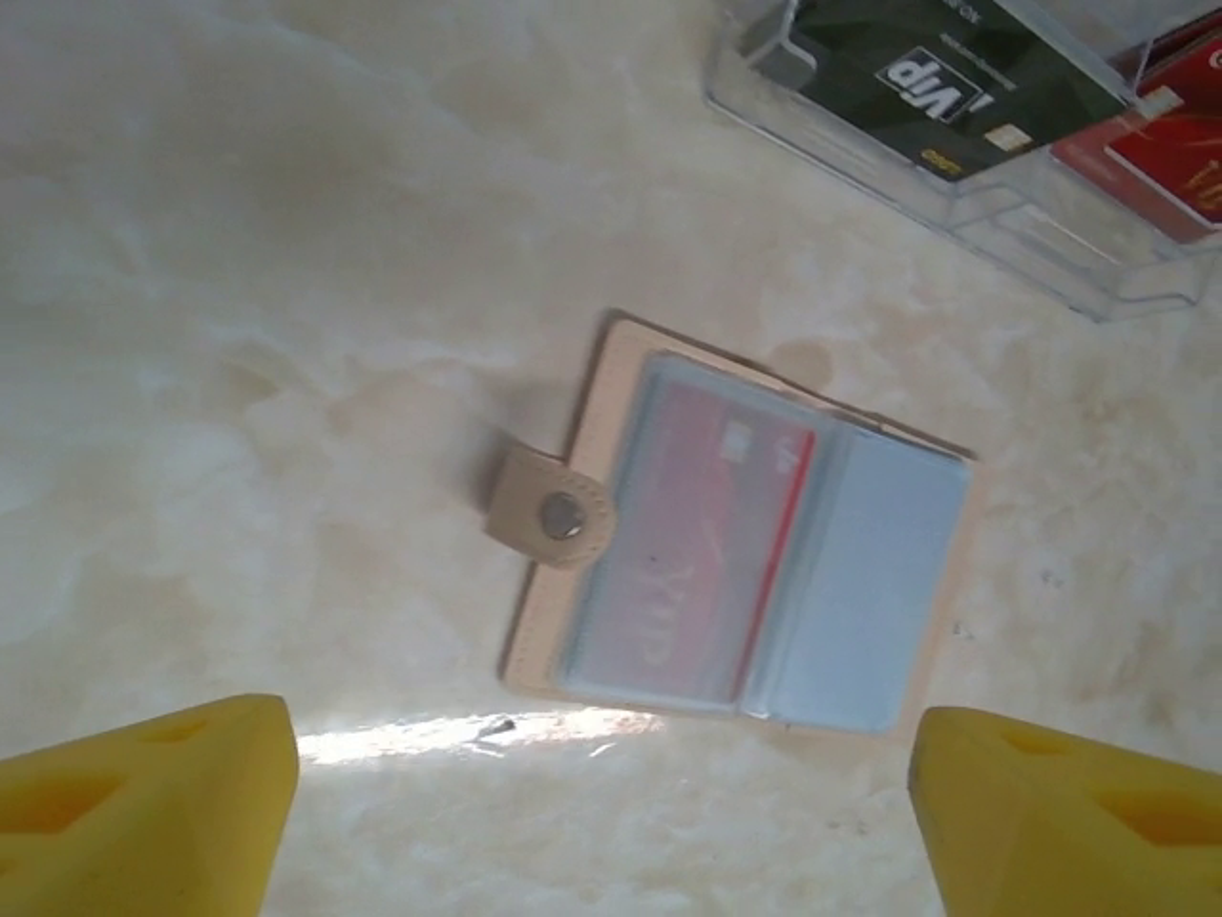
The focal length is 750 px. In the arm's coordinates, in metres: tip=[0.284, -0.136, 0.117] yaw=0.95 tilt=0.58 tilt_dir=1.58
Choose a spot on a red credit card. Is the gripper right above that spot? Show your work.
Red credit card: pixel (718, 467)
Going straight down, the gripper lands at: (407, 556)
Gap right in the picture: about 0.085 m
Gap up in the picture: about 0.018 m
Picture right, in the arm's axes = (cos(yaw), sin(yaw)) = (cos(0.95), sin(0.95)) = (0.582, 0.813)
Picture up, in the arm's axes = (-sin(yaw), cos(yaw)) = (-0.813, 0.582)
Move = gap right * picture right + gap up * picture up = 0.085 * (0.582, 0.813) + 0.018 * (-0.813, 0.582) = (0.035, 0.080) m
New position = tip + move = (0.284, -0.136) + (0.035, 0.080) = (0.319, -0.056) m
Length of the move = sqrt(0.035^2 + 0.080^2) = 0.087 m
Lined up (within 0.02 m)? 0.087 >= 0.02, so no
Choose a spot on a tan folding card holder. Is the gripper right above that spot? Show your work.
Tan folding card holder: pixel (745, 543)
Going straight down, the gripper lands at: (407, 556)
Gap right in the picture: about 0.095 m
Gap up in the picture: about -0.004 m
Picture right, in the arm's axes = (cos(yaw), sin(yaw)) = (cos(0.95), sin(0.95)) = (0.582, 0.813)
Picture up, in the arm's axes = (-sin(yaw), cos(yaw)) = (-0.813, 0.582)
Move = gap right * picture right + gap up * picture up = 0.095 * (0.582, 0.813) + (-0.004) * (-0.813, 0.582) = (0.059, 0.075) m
New position = tip + move = (0.284, -0.136) + (0.059, 0.075) = (0.343, -0.061) m
Length of the move = sqrt(0.059^2 + 0.075^2) = 0.095 m
Lined up (within 0.02 m)? 0.095 >= 0.02, so no
